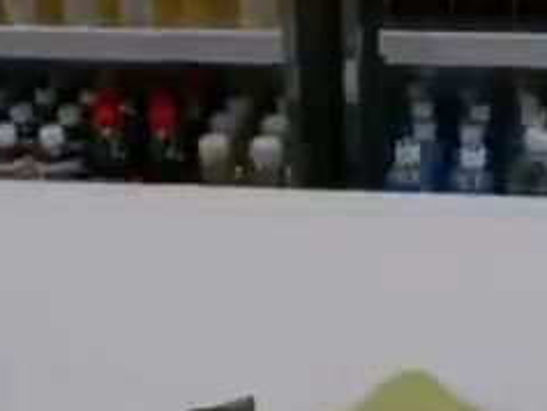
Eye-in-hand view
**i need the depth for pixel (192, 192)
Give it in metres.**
It's roughly 0.444m from the lens.

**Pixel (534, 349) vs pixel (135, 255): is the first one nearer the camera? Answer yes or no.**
yes

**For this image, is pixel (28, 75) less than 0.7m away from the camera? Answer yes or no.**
no

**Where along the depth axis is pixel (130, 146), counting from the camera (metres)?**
Maybe 1.048m.

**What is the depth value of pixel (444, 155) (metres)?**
Its depth is about 0.998m.

